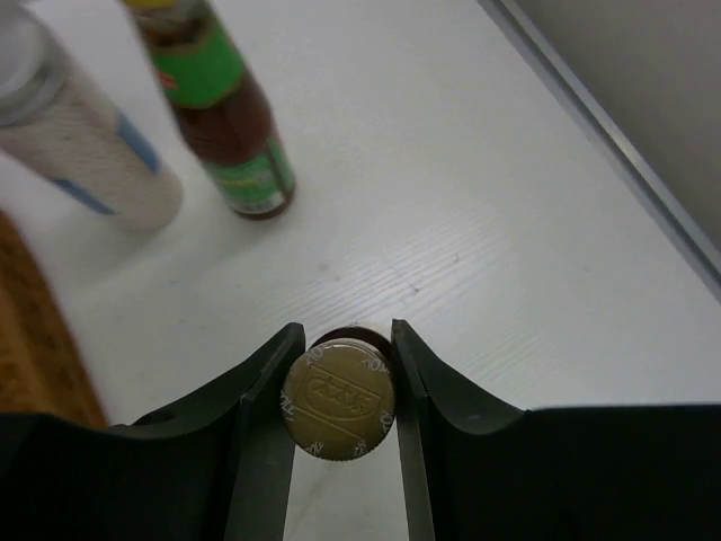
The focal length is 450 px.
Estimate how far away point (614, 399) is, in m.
0.288
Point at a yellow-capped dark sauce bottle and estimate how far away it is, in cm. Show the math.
Position in the image: (221, 123)
Opposite edges: (175, 120), (256, 79)
Size in the image = √((256 − 175)² + (120 − 79)²) = 91 px
Physical size ≈ 4.4 cm
Distance = focal length × physical size / size in the image = 450 × 4.4 / 91 = 21.8 cm
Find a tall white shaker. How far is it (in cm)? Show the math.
Position in the image: (81, 149)
Opposite edges: (23, 165), (104, 93)
Size in the image = √((104 − 23)² + (165 − 93)²) = 108 px
Physical size ≈ 5.5 cm
Distance = focal length × physical size / size in the image = 450 × 5.5 / 108 = 22.9 cm
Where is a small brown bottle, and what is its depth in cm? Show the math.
Position in the image: (338, 391)
Opposite edges: (279, 399), (396, 389)
Size in the image = √((396 − 279)² + (399 − 389)²) = 117 px
Physical size ≈ 2.7 cm
Distance = focal length × physical size / size in the image = 450 × 2.7 / 117 = 10.4 cm
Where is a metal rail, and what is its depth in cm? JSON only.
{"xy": [632, 158], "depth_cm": 34.0}
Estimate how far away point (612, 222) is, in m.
0.322
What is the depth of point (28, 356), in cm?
24.3
